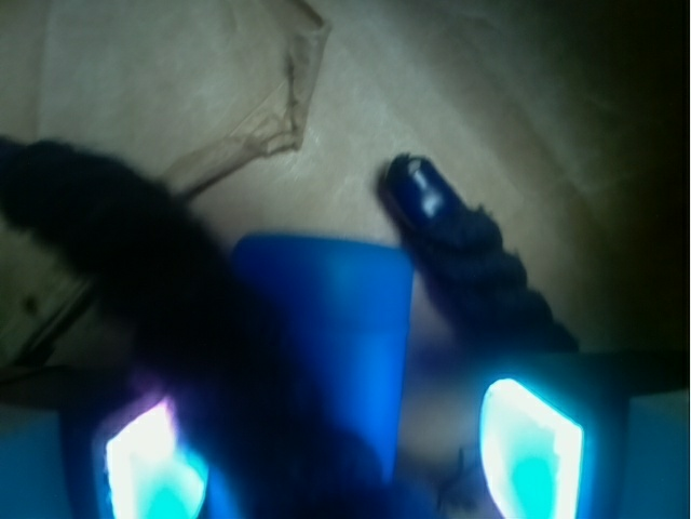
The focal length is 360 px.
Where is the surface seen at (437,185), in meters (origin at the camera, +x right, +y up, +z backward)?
(0.022, 0.016, -0.072)

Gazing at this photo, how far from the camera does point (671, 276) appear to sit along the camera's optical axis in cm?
9.0

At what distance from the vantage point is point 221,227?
7.7 centimetres

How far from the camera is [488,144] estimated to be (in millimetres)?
82

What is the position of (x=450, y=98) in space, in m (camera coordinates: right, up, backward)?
(0.028, 0.037, -0.079)

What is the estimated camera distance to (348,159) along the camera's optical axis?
7.9 centimetres

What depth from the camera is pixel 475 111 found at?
8.0cm

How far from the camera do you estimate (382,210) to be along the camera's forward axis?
82mm

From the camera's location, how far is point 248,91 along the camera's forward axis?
7.3 centimetres

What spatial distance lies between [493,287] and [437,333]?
0.69 inches

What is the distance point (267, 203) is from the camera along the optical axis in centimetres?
7.8

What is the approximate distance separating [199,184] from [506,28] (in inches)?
2.99

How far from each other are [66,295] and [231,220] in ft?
0.125

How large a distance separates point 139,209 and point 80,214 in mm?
12

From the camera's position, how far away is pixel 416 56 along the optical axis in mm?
76

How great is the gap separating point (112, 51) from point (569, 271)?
12.0 cm

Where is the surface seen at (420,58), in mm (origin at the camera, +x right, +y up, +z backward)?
(20, 45, -76)

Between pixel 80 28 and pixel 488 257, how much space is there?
9.8 cm
